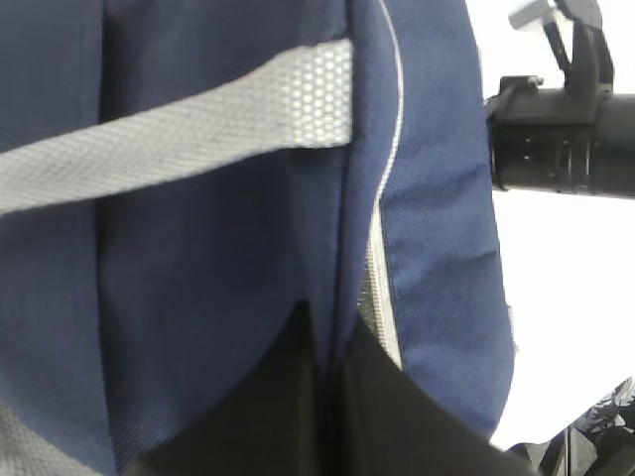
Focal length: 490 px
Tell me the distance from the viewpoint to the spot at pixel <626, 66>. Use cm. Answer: It's about 48.1 cm away.
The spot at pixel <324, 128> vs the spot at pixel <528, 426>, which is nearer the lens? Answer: It's the spot at pixel <324, 128>.
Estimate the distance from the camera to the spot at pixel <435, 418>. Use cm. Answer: Maybe 7.0 cm.
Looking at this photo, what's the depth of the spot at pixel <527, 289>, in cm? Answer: Its depth is about 43.3 cm.
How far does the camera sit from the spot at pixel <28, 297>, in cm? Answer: 13.6 cm.
